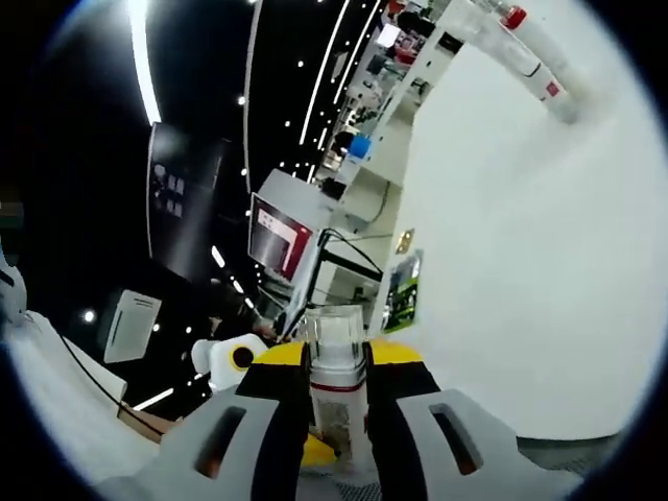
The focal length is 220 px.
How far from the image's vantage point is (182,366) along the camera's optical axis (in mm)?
3531

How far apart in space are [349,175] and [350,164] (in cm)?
20.2

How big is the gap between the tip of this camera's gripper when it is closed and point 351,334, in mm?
31

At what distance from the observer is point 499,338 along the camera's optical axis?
164mm

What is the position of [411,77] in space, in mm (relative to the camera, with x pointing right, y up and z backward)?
(837, 1857, -1802)

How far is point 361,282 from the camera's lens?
87.03 inches

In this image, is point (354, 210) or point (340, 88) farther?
point (340, 88)

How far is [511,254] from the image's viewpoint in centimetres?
19.5

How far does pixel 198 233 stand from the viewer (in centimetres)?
66.9

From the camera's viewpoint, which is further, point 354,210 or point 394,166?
point 354,210

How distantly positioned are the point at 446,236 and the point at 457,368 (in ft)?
0.757

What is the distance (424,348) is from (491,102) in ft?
1.671

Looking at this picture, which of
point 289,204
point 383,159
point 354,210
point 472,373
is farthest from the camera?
point 289,204

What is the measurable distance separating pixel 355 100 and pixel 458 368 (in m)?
6.061

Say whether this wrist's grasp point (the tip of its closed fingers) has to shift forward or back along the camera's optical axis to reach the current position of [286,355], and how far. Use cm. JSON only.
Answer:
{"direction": "back", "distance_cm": 3.5}

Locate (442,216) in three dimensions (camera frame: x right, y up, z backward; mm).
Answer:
(208, 58, -396)

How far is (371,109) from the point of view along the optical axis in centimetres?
481.9

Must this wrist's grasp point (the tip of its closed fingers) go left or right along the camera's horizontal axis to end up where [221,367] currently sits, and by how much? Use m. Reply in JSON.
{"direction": "left", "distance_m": 0.121}

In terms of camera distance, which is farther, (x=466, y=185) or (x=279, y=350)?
(x=466, y=185)

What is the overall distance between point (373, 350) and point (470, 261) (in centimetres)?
24.6

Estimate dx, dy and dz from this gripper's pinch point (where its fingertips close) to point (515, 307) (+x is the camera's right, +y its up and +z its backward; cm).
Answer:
(17.1, -0.7, -3.5)

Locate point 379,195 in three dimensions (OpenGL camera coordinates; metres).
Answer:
(0.782, 0.906, -3.843)

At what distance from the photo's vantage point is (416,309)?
13.61 inches

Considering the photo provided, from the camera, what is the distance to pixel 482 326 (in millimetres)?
196

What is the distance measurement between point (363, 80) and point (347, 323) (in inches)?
238.58

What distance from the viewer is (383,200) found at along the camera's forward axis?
12.654 ft

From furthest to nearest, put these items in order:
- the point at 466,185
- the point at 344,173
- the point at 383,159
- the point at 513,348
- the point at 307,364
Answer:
the point at 344,173
the point at 383,159
the point at 466,185
the point at 513,348
the point at 307,364
